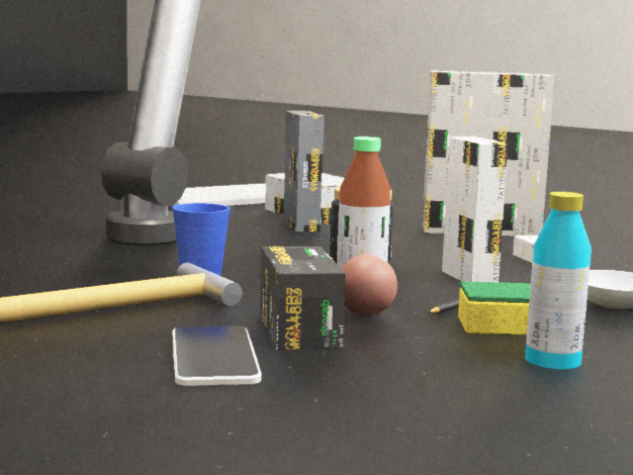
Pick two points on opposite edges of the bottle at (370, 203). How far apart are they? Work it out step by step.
True size ~ 5.6 cm
Edge pixels: (339, 202), (388, 204)
Apparent size = sqrt((388 - 339)**2 + (204 - 202)**2) = 49 px
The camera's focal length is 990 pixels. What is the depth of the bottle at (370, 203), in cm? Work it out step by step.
Distance from the camera = focal length * true size / apparent size = 990 * 5.6 / 49 = 113.1 cm
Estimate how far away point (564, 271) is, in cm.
90.4
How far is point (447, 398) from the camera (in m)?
0.84
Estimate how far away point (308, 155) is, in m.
1.52
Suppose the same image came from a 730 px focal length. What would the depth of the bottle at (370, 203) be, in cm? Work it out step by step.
Distance from the camera = focal length * true size / apparent size = 730 * 5.6 / 49 = 83.4 cm
